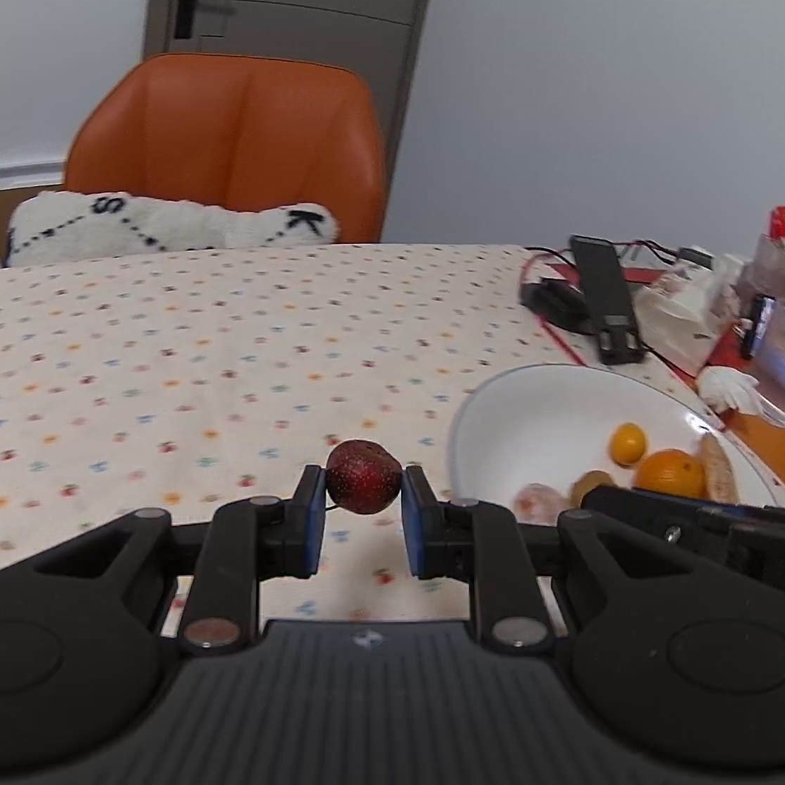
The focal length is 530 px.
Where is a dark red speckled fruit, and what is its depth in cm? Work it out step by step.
Location: (362, 473)
Endpoints: (363, 440), (363, 513)
Apparent span = 513 - 440 = 73 px
True span ~ 2.2 cm
Distance = focal length * true span / apparent span = 530 * 2.2 / 73 = 16.0 cm
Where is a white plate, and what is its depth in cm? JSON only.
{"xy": [542, 422], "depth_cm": 29.1}
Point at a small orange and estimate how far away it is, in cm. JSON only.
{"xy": [667, 470], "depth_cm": 24.3}
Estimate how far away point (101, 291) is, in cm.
36.4
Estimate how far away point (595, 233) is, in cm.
104.9
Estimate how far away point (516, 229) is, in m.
1.274
